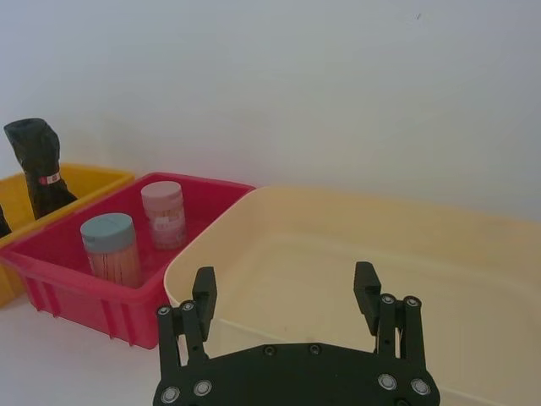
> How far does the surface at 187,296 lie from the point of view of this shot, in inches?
11 inches
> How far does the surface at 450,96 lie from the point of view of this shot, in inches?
14 inches
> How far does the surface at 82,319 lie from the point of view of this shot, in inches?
13 inches
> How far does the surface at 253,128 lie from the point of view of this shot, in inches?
18 inches
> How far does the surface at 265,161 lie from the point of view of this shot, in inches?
18 inches
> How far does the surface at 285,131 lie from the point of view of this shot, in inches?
17 inches
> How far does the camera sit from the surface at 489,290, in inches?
14 inches
